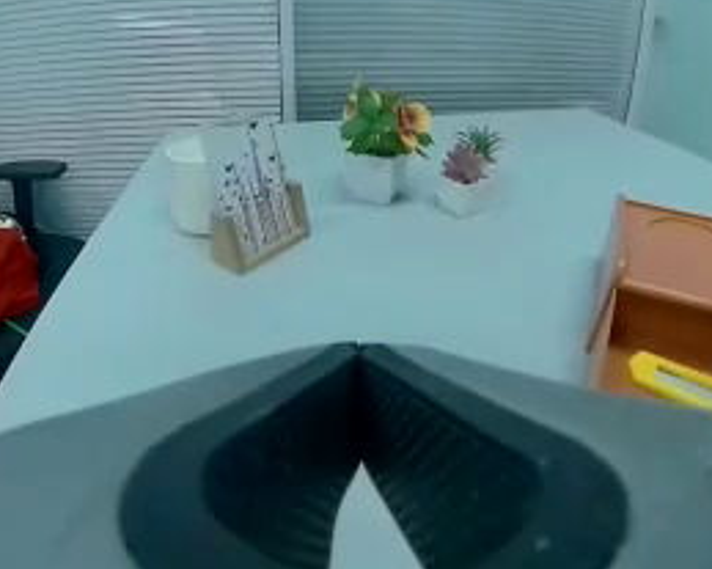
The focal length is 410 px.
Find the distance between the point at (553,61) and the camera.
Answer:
Depth: 0.972 metres.
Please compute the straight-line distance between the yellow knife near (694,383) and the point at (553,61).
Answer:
I'd say 1.063 metres.
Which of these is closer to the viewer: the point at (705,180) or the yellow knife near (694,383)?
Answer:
The yellow knife near (694,383), by the look of it.
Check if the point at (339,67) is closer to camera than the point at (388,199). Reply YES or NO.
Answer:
NO.
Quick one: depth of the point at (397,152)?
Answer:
0.451 metres, roughly.
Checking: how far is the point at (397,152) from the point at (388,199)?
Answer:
I'd say 0.067 metres.
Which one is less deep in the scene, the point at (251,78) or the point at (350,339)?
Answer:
Closer: the point at (350,339)
